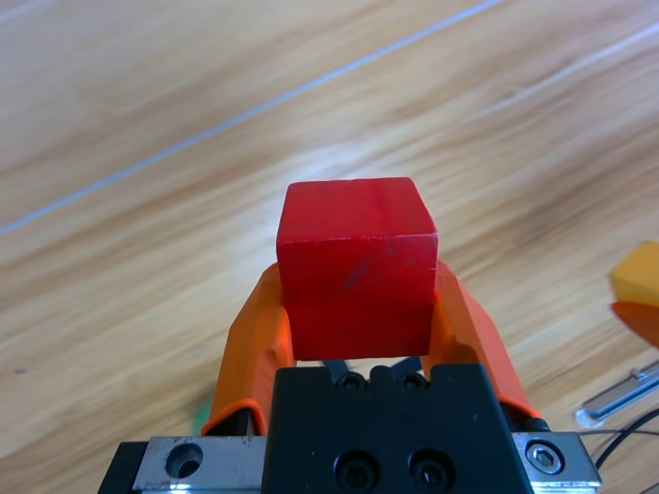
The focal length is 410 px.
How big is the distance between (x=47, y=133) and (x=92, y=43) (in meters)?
0.060

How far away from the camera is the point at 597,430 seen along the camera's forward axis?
1.454 feet

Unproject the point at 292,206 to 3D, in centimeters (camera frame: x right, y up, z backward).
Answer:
(-1.0, 1.3, -11.6)

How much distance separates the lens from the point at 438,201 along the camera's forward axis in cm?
31.5

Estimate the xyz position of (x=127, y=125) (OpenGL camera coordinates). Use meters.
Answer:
(-0.125, 0.078, -0.251)

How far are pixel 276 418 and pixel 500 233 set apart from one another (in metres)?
0.310

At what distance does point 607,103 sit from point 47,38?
0.395 metres

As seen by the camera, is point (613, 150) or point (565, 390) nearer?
point (613, 150)

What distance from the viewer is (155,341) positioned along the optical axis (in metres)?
0.298

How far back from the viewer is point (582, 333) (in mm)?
394

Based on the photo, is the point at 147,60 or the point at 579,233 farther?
the point at 579,233

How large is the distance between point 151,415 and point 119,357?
5.6 centimetres

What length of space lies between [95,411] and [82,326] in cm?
7.1

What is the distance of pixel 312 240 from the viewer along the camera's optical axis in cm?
10.2

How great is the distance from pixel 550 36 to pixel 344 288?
0.971 ft

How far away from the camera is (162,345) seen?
0.984 feet

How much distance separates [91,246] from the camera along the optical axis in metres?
0.268

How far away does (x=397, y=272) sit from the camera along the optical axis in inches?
4.18

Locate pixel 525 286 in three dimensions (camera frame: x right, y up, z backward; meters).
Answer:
(0.176, -0.033, -0.360)

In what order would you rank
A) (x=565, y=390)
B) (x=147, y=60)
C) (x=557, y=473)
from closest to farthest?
(x=557, y=473) < (x=147, y=60) < (x=565, y=390)

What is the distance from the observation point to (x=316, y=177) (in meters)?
0.289

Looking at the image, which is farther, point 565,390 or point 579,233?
point 565,390

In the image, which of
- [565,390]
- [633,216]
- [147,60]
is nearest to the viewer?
[147,60]
